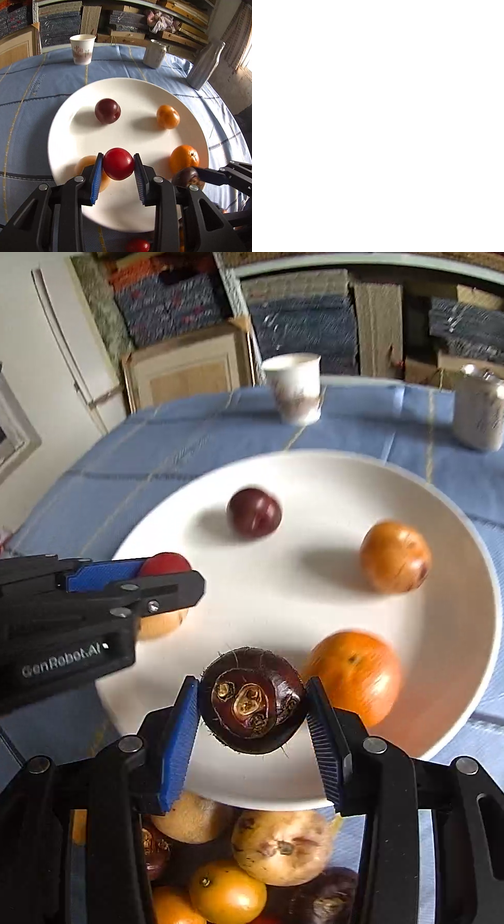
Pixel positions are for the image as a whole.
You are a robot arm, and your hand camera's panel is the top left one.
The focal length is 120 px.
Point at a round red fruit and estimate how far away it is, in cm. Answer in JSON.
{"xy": [118, 166], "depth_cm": 10.3}
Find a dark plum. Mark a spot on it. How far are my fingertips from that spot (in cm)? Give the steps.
Where the fingertips would meet: at (118, 158), depth ≈ 13.1 cm
Dark plum: at (107, 110), depth ≈ 16.9 cm
Forward = object depth − fingertip depth = 16.9 − 13.1 = 3.8 cm
Right of the fingertips ≈ -1.5 cm
Down from the fingertips ≈ -6.0 cm
Total distance = √(forward² + right² + down²) = √(3.8² + (-1.5)² + (-6.0)²) = 7.3 cm
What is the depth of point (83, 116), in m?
0.189
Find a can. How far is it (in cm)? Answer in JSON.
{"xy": [154, 53], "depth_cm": 30.2}
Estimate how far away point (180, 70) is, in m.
0.391
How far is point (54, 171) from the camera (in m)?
0.114
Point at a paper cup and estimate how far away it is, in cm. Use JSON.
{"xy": [82, 49], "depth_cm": 25.5}
